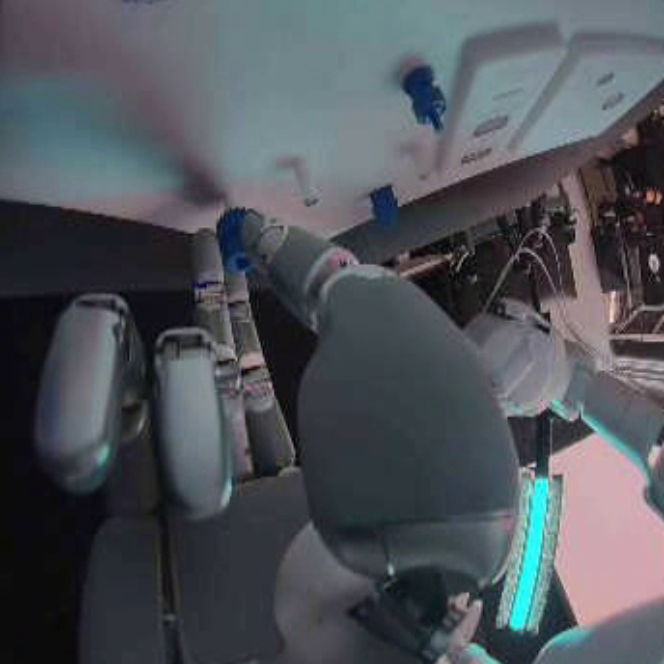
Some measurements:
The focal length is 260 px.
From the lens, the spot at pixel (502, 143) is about 16 cm away.
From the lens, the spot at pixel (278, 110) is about 9 cm away.
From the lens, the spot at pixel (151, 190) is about 9 cm away.
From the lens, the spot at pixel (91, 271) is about 14 cm away.
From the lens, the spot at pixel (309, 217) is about 21 cm away.
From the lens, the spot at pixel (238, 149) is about 10 cm away.
